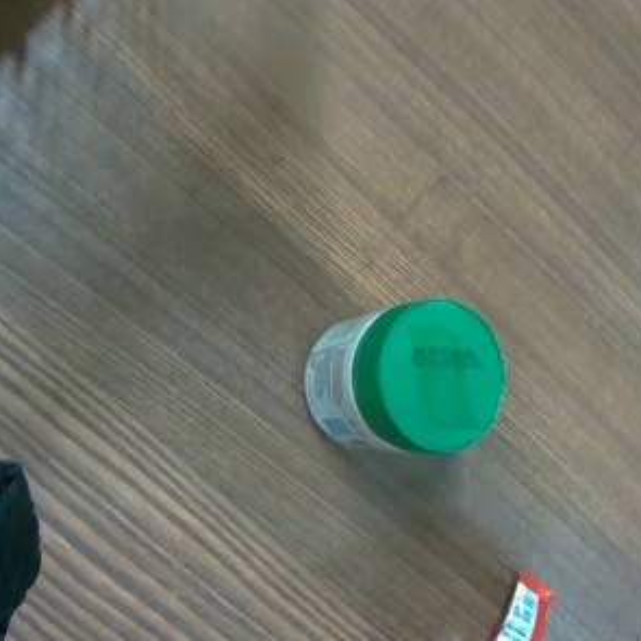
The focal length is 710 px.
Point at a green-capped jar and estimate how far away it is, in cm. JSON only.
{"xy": [407, 368], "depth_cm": 29.7}
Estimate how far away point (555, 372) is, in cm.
44.3
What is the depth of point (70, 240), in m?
0.324
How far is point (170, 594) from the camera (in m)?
0.312
